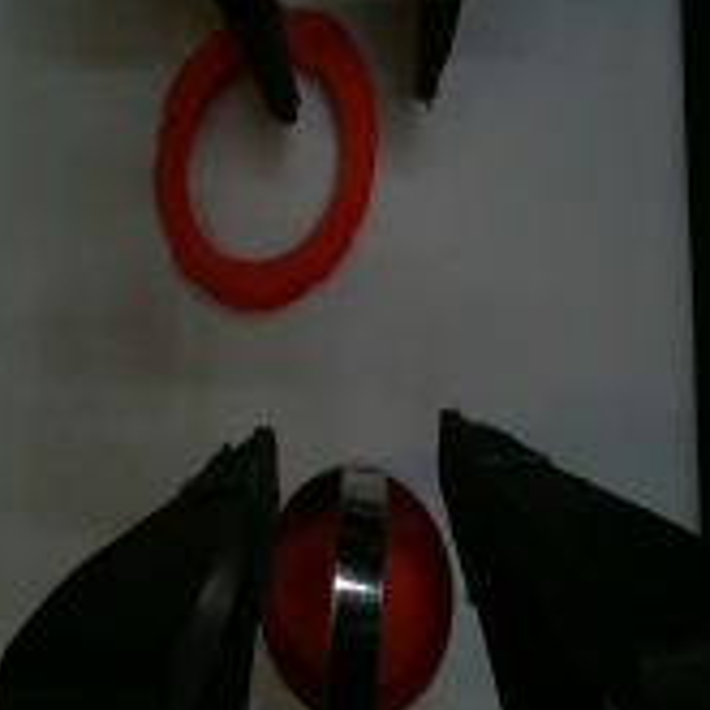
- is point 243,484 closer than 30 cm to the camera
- yes
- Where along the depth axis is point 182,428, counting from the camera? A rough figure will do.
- 20 cm
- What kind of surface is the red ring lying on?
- A plain, flat white surface
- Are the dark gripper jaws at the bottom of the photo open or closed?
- Open
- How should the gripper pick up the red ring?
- Grip it gently by the rim
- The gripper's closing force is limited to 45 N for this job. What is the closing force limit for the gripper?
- The closing force limit is 45 N.
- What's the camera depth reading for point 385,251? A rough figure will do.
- 21 cm
